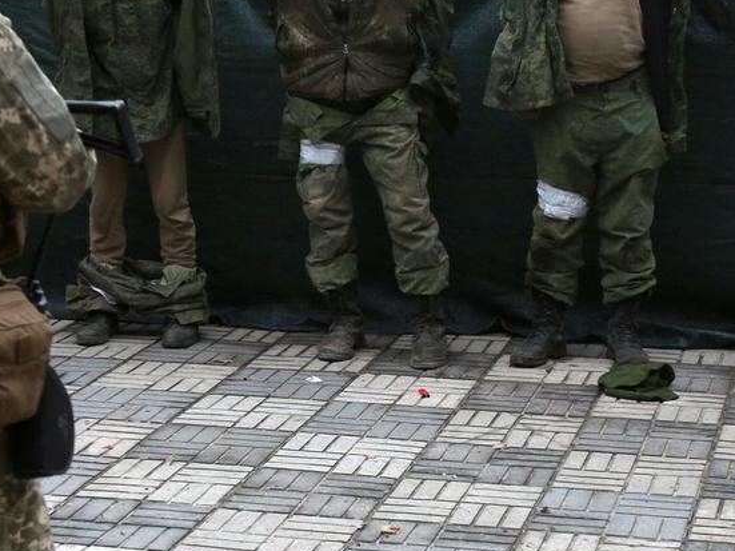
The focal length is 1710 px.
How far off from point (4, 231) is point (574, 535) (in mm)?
2589

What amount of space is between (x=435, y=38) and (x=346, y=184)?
29.7 inches

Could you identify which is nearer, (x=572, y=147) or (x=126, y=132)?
(x=126, y=132)

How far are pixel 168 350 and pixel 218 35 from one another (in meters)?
1.47

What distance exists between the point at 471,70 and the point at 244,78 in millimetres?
1063

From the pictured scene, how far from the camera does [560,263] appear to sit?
7.24 metres

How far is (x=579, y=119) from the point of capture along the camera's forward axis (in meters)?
7.03

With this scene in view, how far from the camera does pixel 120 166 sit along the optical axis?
306 inches

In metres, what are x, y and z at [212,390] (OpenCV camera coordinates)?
(-0.63, 0.47, 7.02)

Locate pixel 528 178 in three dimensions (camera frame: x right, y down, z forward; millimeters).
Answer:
(726, -438, 7646)

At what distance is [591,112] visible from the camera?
7.01 meters

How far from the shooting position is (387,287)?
790 cm

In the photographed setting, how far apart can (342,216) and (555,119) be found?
1.05 metres

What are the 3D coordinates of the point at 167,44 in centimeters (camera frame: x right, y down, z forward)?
(-89, -102, 756)

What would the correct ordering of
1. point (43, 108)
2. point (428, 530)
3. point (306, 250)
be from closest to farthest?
1. point (43, 108)
2. point (428, 530)
3. point (306, 250)

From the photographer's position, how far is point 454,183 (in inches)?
305

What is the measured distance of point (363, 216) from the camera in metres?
7.88

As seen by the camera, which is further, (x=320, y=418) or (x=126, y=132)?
(x=320, y=418)

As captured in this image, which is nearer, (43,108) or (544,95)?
(43,108)

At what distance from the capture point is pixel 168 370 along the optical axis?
7329 mm

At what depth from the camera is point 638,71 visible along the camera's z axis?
23.0 feet

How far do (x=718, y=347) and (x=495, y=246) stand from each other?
1.09m

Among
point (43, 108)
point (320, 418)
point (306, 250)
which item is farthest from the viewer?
point (306, 250)
